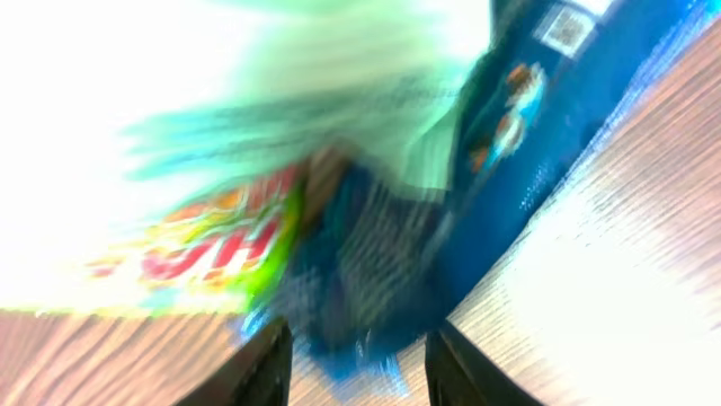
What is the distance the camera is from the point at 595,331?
0.483 ft

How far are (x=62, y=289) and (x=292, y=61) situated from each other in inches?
5.21

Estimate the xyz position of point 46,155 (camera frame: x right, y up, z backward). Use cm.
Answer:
(-10.6, 1.6, -12.4)

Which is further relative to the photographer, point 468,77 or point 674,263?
point 674,263

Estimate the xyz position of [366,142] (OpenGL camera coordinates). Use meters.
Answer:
(0.003, 0.019, -0.119)

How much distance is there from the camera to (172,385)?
0.18 m

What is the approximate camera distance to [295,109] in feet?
0.38

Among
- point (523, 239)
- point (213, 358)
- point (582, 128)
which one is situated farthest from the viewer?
point (213, 358)

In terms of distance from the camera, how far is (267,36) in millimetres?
104

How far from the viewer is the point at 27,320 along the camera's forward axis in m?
0.16

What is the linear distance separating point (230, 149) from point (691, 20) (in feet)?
0.45

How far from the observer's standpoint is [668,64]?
0.10 metres

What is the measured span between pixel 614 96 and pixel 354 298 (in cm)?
10.0

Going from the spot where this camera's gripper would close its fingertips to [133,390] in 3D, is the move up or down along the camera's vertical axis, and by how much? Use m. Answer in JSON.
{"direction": "down", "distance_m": 0.059}

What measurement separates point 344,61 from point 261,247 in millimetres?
69

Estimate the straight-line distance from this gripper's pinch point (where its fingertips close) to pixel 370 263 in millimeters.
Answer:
33

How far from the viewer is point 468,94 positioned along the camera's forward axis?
0.11m

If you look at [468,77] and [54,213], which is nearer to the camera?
[468,77]

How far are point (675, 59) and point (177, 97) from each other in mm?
146

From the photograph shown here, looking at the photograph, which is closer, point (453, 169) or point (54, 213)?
point (453, 169)

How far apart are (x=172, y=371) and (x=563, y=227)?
0.593 feet

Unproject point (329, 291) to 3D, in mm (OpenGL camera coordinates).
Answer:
(-10, -32, -131)

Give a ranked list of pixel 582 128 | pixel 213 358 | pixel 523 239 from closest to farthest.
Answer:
pixel 582 128, pixel 523 239, pixel 213 358

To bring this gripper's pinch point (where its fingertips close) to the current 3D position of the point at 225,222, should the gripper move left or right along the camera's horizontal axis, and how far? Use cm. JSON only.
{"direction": "left", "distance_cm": 4.6}

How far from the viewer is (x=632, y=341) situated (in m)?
0.15

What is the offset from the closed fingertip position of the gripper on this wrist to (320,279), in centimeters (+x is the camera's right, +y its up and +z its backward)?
(-1.3, 0.7, -3.7)

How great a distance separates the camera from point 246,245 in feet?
0.42
